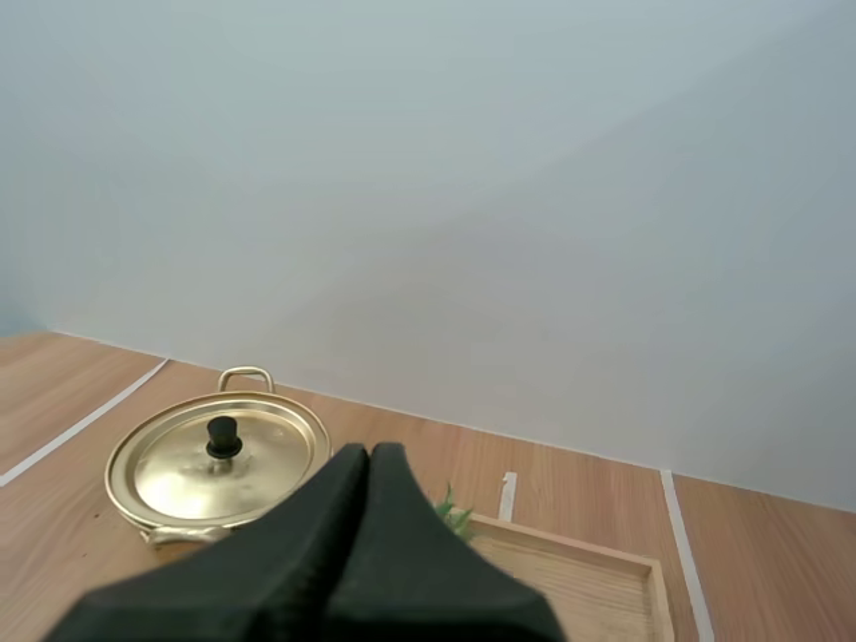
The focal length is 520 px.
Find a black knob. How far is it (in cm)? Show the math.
Position in the image: (224, 442)
Edge pixels: (224, 416), (224, 458)
Apparent size = 458 − 416 = 42 px
Physical size ≈ 3.4 cm
Distance = focal length × physical size ÷ apparent size = 520 × 3.4 ÷ 42 = 42.1 cm
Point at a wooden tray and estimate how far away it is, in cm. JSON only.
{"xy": [605, 594], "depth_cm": 41.3}
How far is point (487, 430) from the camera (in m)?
0.602
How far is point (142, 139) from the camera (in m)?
0.542
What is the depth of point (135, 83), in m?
0.515
